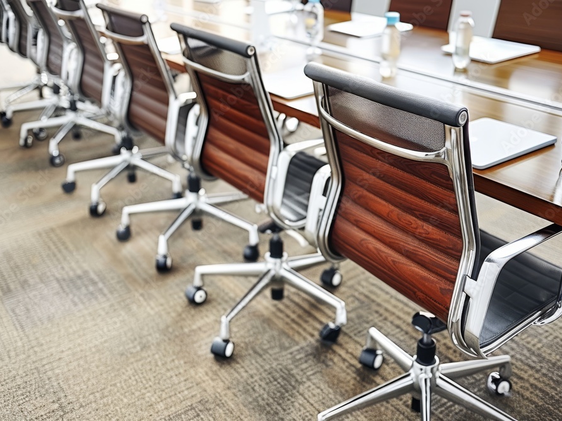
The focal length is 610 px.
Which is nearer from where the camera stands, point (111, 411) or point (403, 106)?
point (403, 106)

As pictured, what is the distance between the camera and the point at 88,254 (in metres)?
2.76

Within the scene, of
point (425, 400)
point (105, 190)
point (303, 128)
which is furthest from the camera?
point (303, 128)

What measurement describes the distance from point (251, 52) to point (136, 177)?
194cm

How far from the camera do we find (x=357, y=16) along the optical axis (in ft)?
11.6

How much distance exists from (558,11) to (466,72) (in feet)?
2.30

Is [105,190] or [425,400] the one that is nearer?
[425,400]

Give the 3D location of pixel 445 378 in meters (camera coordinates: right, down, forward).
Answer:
(0.49, 0.50, 1.79)

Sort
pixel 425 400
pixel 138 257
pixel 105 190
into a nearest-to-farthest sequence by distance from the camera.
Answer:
pixel 425 400
pixel 138 257
pixel 105 190

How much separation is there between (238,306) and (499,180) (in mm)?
1078

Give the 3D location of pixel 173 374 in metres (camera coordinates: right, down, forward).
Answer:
(-0.36, 0.55, 2.04)

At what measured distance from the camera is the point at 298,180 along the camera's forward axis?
2.12 metres

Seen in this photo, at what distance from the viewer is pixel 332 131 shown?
1501 millimetres

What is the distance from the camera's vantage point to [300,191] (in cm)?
204

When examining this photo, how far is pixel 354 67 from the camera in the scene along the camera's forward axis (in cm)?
253

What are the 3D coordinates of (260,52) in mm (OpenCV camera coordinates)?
(-93, -731, 2809)

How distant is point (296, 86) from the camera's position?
7.20ft

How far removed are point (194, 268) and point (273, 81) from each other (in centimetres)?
89

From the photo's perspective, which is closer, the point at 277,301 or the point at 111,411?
the point at 111,411

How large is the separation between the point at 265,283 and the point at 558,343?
1066 millimetres

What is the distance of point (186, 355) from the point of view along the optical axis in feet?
6.99

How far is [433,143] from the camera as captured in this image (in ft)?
3.91

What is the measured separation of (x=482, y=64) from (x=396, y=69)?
37 cm
